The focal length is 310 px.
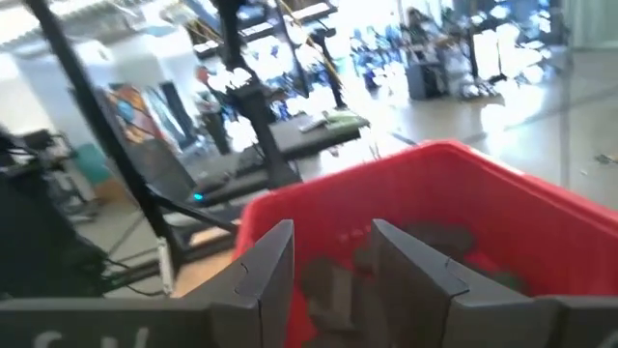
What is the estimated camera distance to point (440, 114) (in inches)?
165.48

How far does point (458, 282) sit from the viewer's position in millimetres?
64

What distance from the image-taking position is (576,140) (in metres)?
2.46

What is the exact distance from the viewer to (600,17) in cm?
423.7

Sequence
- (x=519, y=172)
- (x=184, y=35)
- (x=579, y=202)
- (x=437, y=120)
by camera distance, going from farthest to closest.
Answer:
(x=184, y=35) > (x=437, y=120) > (x=519, y=172) > (x=579, y=202)

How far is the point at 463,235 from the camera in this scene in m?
0.60

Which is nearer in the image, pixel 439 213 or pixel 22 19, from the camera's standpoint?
pixel 439 213

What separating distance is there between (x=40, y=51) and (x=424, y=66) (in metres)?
5.92

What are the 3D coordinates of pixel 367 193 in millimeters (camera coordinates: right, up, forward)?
(125, -35, 648)

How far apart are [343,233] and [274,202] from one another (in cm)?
16.1

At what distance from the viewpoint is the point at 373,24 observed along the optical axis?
5386 millimetres

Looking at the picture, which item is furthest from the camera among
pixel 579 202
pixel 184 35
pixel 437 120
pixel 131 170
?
pixel 184 35

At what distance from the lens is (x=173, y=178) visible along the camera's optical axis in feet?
6.06

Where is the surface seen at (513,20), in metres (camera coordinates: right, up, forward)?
(2.886, 2.177, 4.332)

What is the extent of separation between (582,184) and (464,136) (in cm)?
137.5

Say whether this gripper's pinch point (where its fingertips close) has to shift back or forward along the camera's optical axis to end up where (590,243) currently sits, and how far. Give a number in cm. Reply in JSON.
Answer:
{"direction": "forward", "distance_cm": 25.0}

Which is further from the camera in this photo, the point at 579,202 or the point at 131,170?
the point at 131,170

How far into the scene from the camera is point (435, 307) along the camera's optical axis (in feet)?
0.21

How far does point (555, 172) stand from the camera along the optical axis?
7.152 feet

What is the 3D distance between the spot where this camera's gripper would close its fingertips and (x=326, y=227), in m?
0.56

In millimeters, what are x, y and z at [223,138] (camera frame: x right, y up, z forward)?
(-1321, 604, 4983)

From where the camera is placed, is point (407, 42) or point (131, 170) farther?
point (407, 42)

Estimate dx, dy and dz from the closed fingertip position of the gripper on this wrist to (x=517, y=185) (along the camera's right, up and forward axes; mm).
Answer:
(297, 6, 345)

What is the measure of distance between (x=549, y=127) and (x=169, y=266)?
3328mm

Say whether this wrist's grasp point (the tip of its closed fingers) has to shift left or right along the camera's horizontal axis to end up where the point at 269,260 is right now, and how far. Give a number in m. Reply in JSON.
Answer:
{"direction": "left", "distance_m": 0.019}

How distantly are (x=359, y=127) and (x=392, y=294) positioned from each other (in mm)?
1124

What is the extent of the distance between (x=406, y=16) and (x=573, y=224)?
5.69m
